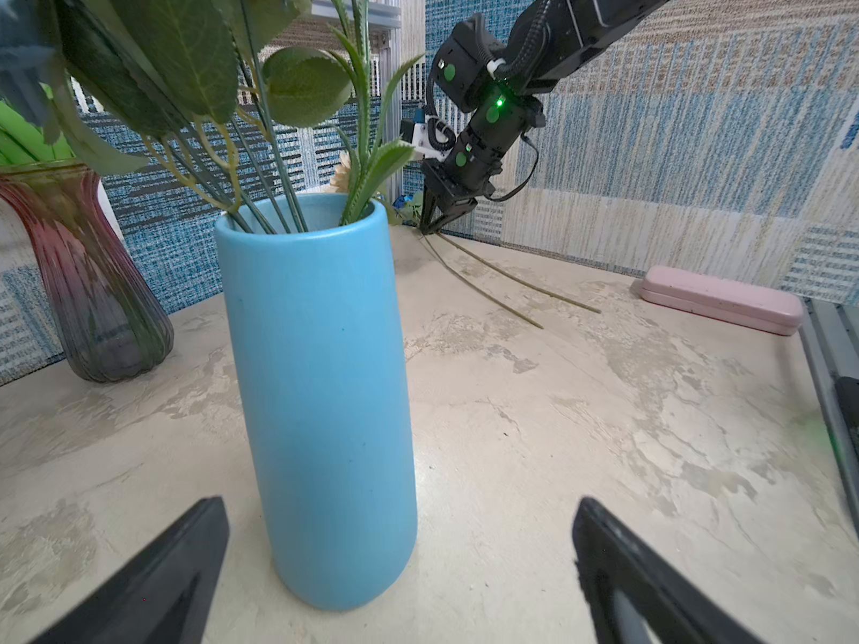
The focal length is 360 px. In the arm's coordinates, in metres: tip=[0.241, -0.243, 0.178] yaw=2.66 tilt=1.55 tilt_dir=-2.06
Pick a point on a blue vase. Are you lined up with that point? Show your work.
Blue vase: at (306, 285)
Spot straight below the gripper: below the image
Error right in the image ≈ -0.029 m
Error up in the image ≈ 0.063 m
Image right, in the arm's axes = (cos(yaw), sin(yaw)) = (cos(2.66), sin(2.66)) = (-0.886, 0.463)
Image up, in the arm's axes = (-sin(yaw), cos(yaw)) = (-0.463, -0.886)
Move = error right · image right + error up · image up = -0.029 · (-0.886, 0.463) + 0.063 · (-0.463, -0.886) = (-0.003, -0.069) m
New position = tip + move = (0.241, -0.243) + (-0.003, -0.069) = (0.238, -0.312) m
Distance to move = √((-0.003)² + (-0.069)²) = 0.069 m
Lined up (within 0.02 m)? 0.069 ≥ 0.02, so no
